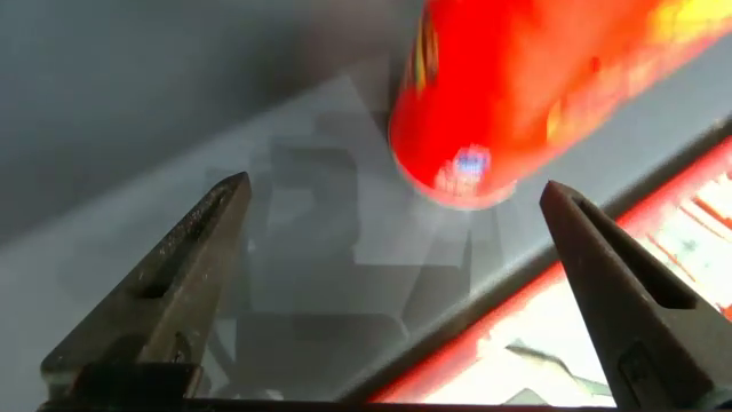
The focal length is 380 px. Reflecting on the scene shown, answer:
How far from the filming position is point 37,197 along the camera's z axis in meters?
0.16

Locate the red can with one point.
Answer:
(516,93)

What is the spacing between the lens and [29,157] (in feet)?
0.53

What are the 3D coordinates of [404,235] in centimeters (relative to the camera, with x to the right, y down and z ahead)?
(1.7, 1.1, 16.6)

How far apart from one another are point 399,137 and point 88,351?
0.13 metres

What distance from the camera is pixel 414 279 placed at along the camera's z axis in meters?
0.16

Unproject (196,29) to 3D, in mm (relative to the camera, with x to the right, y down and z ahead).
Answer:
(-86, -91, 185)

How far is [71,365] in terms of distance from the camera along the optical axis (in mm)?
64

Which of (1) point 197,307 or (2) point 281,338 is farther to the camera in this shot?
(2) point 281,338

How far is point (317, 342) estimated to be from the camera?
0.497 feet

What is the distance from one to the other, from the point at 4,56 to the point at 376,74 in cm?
17.6

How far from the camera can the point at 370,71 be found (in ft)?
0.61

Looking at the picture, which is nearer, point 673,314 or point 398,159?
point 673,314

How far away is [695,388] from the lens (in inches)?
2.63

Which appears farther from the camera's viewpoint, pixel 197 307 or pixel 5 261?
pixel 5 261

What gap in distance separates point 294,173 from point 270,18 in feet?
0.28

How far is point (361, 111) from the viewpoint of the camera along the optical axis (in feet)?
0.59

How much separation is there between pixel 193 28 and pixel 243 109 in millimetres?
53
